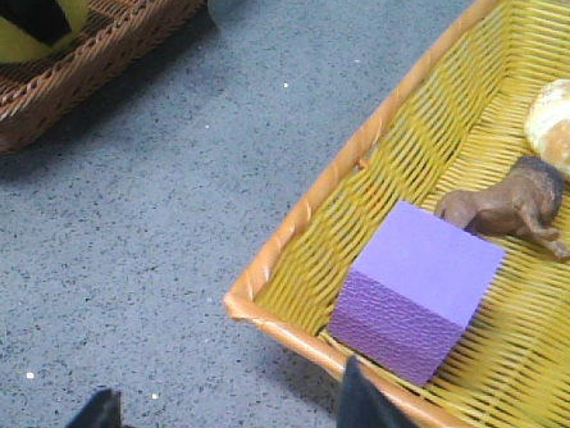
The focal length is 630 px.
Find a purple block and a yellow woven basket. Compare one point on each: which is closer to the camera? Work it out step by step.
Purple block: pixel (418, 282), depth ≈ 30.6 cm
Yellow woven basket: pixel (530, 400), depth ≈ 33.7 cm
Compare the depths: 30.6 < 33.7
Closer: purple block
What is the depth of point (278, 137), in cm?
49.2
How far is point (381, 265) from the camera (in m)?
0.311
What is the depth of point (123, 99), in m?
0.522
